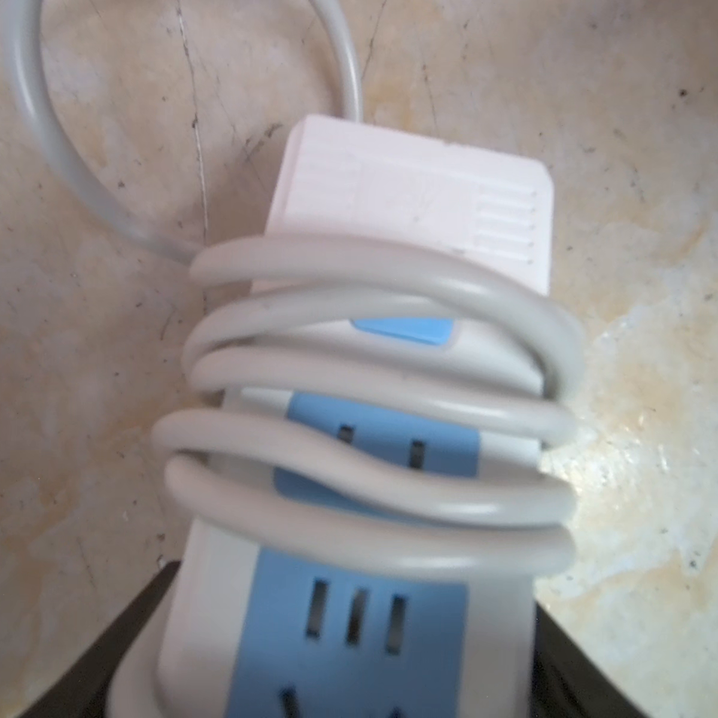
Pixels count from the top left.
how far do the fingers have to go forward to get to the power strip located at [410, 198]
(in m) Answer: Something like 0.020 metres.
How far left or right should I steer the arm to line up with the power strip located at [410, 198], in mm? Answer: Estimate: 15 millimetres to the right.
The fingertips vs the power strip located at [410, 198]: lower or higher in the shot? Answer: The fingertips are lower in the shot.
